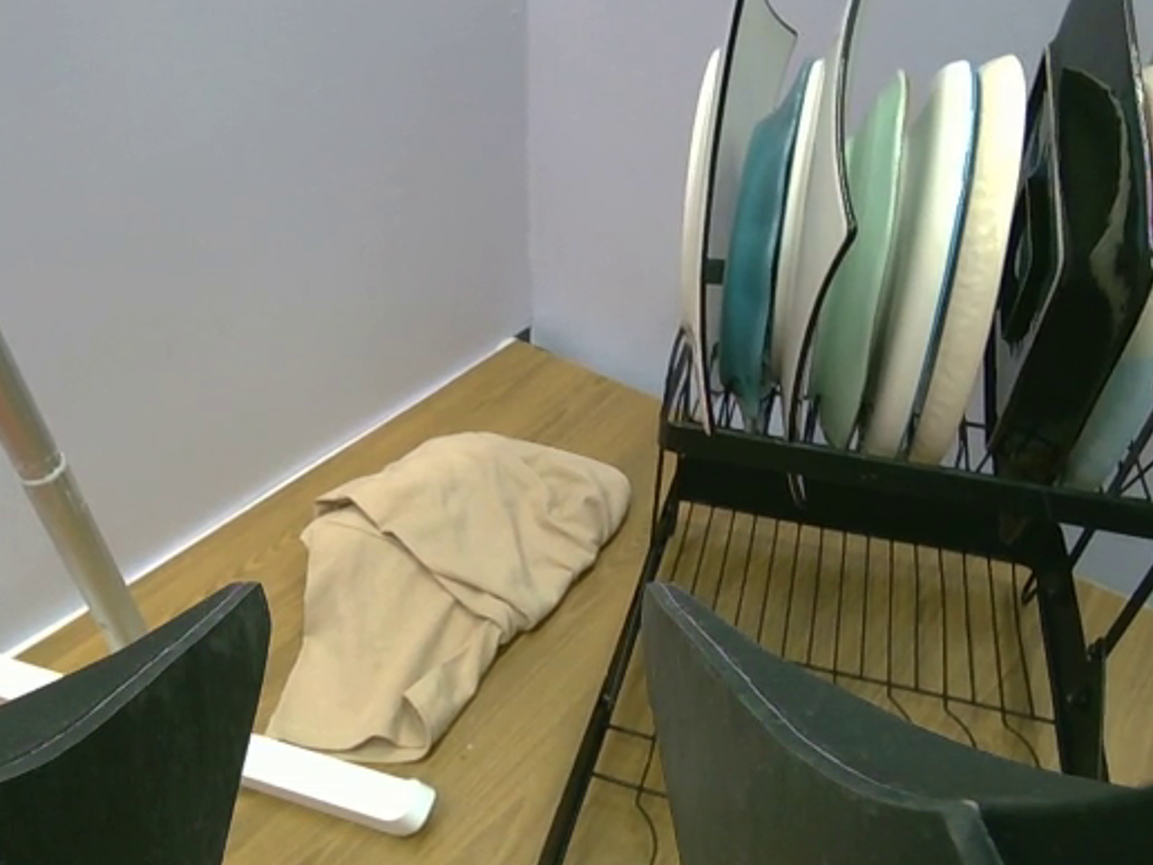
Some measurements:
How wide does the plate at (941, 130) measure? Use metres. Format: JSON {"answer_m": 0.023}
Give me the longest visible dimension of the plate at (941, 130). Use metres. Format: JSON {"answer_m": 0.180}
Guess how far the beige cloth is from the lens. Use metres. Format: JSON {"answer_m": 0.688}
